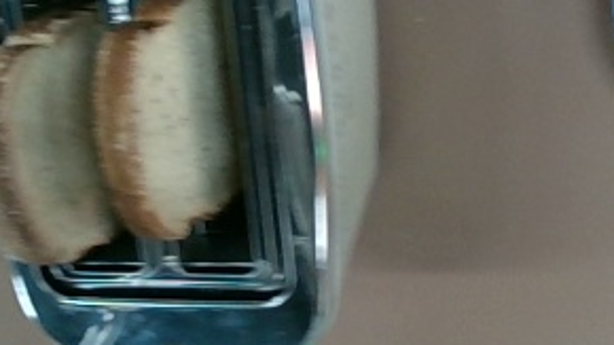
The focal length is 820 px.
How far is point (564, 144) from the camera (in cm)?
51.4
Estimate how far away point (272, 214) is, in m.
0.353
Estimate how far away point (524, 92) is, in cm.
50.5
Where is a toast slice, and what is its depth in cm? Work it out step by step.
Pixel: (24, 100)
Endpoints: (25, 27), (46, 263)
Size in pixels = √((46 - 25)² + (263 - 27)²) = 237 px
Real size ≈ 9.5 cm
Distance from the camera = focal length × real size / size in pixels = 820 × 9.5 / 237 = 32.9 cm
